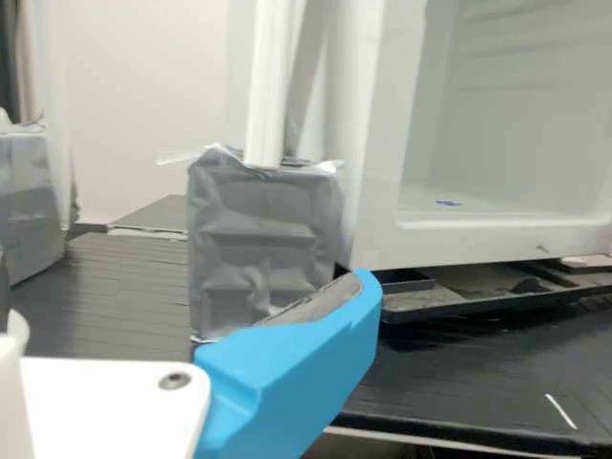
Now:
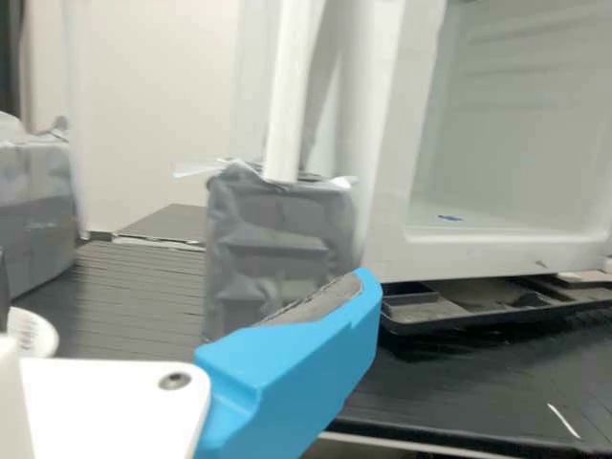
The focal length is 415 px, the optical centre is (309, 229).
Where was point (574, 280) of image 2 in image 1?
[578, 265]
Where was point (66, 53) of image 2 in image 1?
[40, 37]
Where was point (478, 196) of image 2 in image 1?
[480, 181]
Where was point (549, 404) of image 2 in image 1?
[547, 394]
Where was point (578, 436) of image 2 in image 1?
[574, 427]
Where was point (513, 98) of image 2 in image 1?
[516, 78]
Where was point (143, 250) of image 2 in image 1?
[137, 241]
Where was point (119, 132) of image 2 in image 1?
[118, 124]
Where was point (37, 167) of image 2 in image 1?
[20, 158]
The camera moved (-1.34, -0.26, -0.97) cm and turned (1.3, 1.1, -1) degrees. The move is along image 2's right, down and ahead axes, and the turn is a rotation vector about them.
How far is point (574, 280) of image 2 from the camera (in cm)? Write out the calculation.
Same point in image 1: (578, 265)
Lens distortion: small
With the camera's turn undone = (578, 265) rotated by (-1.3, -1.1, 1) degrees = (567, 279)
Parallax in x = 567 - 574 = -7 px, too small to triangulate
Depth by eye ~ 43.6 cm
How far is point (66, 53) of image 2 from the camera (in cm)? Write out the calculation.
Same point in image 1: (40, 37)
Lens distortion: small
With the camera's turn undone = (40, 37) rotated by (-1.3, -1.1, 1) degrees = (35, 41)
Parallax in x = 35 - 66 = -31 px
Pixels from centre = 35 - 309 = -274 px
Depth = (focal length * move right - pixels from centre * move ahead) / parallax = (415 * (-1.34) - (-274) * (-0.97)) / (-31) = (-556.1 - 265.78) / (-31) = -821.88 / (-31) = 26.5 cm
